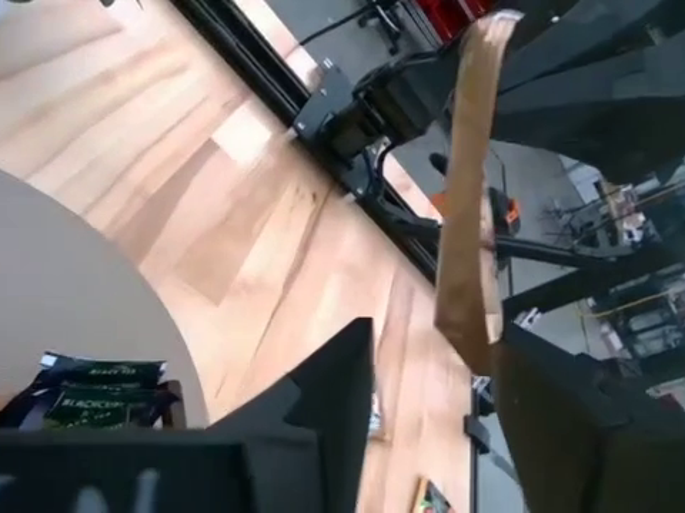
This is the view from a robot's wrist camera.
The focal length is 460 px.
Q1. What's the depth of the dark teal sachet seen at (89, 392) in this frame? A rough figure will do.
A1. Maybe 22 centimetres.

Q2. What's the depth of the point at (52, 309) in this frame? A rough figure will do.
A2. Maybe 30 centimetres.

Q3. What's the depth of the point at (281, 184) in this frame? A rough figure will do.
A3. Maybe 52 centimetres.

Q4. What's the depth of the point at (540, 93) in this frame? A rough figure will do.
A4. Maybe 12 centimetres.

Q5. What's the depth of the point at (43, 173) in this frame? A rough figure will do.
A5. Maybe 33 centimetres.

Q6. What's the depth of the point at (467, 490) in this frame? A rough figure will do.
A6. Maybe 53 centimetres.

